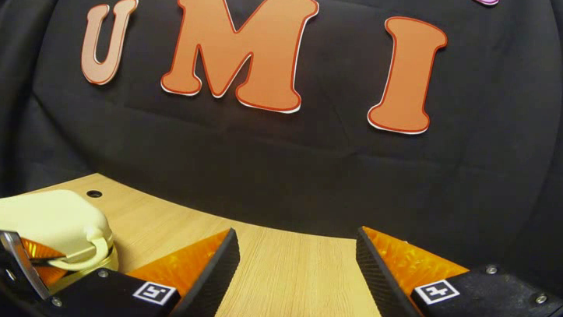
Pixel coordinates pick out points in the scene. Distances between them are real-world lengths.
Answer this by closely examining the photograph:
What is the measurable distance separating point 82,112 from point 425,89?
0.971 metres

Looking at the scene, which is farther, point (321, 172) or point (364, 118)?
point (321, 172)

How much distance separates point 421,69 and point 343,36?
0.192m

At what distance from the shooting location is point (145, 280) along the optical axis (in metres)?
0.087

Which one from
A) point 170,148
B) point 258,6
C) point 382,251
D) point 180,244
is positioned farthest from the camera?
point 170,148

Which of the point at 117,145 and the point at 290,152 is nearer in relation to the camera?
the point at 290,152

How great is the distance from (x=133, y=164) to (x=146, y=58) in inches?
13.54

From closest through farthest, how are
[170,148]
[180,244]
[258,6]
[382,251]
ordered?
[382,251] < [258,6] < [180,244] < [170,148]

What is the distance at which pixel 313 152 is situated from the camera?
0.557 meters

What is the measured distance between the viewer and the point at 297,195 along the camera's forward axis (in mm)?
611

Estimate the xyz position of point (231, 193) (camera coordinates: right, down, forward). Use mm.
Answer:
(-128, 105, 637)

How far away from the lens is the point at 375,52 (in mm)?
454

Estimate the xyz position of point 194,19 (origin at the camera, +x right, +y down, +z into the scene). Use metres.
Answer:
(-0.212, -0.357, 0.473)

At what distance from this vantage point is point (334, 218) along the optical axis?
0.630 meters

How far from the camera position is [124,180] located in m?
0.679

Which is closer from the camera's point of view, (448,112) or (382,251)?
(382,251)

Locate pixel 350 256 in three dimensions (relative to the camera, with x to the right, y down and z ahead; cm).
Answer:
(16.9, 29.0, 57.9)

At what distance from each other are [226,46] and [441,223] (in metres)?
0.764

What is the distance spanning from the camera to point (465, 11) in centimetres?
37.6

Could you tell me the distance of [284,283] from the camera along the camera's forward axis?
0.461m

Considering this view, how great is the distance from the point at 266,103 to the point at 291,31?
0.184 metres

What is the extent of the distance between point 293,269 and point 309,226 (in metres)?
0.165

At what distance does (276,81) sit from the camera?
500mm
